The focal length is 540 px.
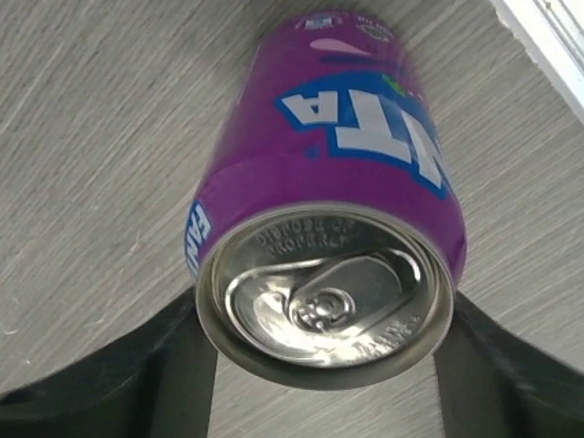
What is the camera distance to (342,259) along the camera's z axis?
107mm

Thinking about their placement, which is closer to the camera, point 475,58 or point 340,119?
point 340,119

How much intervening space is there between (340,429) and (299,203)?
10.51 inches

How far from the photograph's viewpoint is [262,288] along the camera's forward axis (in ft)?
0.37

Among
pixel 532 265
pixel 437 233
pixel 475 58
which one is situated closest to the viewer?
pixel 437 233

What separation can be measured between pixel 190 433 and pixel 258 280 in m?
0.03

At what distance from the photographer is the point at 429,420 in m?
0.32

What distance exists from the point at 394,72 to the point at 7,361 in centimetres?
27.7

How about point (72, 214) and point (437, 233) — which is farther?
point (72, 214)

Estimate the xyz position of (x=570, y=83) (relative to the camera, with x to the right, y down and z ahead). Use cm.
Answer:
(11.2, -5.5, 21.0)

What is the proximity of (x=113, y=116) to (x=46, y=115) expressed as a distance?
0.03 metres

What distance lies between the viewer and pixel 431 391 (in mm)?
304

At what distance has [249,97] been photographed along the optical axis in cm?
14.3

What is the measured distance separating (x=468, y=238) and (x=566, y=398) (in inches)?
7.11

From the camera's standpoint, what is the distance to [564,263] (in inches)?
9.56

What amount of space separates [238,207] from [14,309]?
22.8cm

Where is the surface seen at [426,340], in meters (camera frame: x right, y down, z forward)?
(0.029, 0.027, 0.116)

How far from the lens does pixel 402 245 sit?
0.343 ft

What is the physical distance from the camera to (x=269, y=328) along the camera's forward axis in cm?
11.8

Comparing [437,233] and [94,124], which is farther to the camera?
[94,124]

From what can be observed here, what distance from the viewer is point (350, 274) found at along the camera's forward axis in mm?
108

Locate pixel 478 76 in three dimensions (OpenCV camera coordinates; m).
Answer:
(0.069, -0.053, 0.195)

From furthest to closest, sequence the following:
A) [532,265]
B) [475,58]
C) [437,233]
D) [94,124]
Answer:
[532,265] > [94,124] > [475,58] > [437,233]
